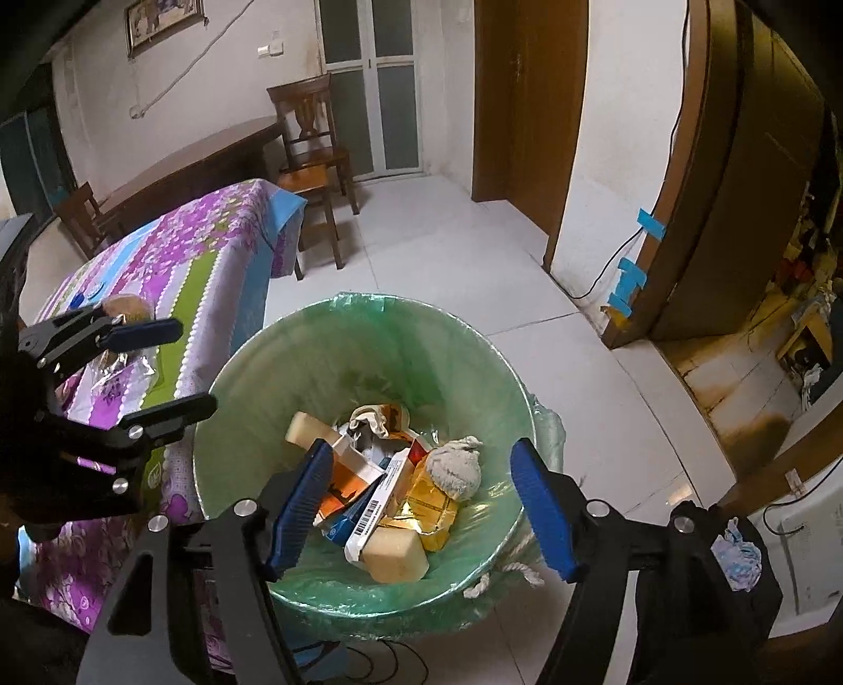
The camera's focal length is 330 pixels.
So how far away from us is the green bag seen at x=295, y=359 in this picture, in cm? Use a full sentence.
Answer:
Along the camera's viewing axis, the green bag seen at x=295, y=359 is 27.9 cm out.
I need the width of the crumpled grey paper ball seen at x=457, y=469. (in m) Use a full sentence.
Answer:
The span of the crumpled grey paper ball seen at x=457, y=469 from edge to edge is 0.045 m.
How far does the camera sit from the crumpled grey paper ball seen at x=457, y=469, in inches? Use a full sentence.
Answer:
The crumpled grey paper ball seen at x=457, y=469 lies at roughly 9.5 in from the camera.
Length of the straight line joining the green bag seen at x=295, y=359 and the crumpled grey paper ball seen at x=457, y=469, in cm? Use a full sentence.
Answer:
Measured in 3D, the distance from the green bag seen at x=295, y=359 to the crumpled grey paper ball seen at x=457, y=469 is 16.9 cm.
